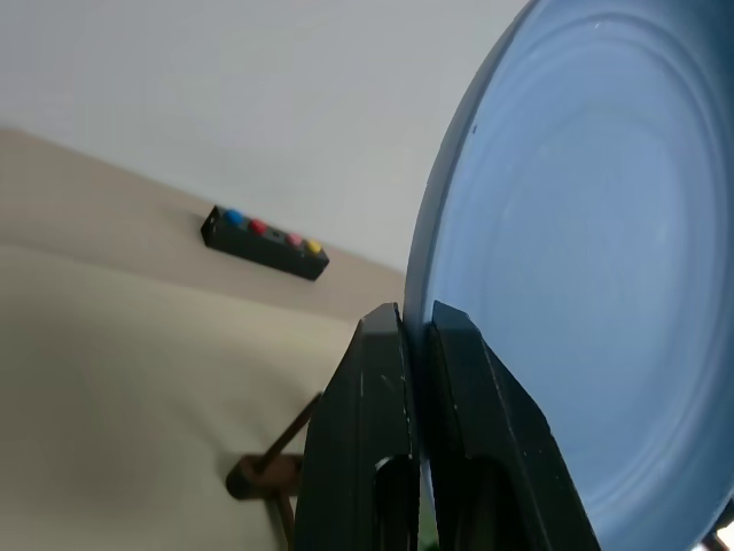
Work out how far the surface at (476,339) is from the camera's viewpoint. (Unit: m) It's about 0.078 meters away.
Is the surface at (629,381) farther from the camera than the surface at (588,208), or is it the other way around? The surface at (629,381) sits farther back.
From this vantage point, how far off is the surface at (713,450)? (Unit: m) About 0.180 meters from the camera.
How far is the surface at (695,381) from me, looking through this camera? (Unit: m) Depth: 0.184 meters.
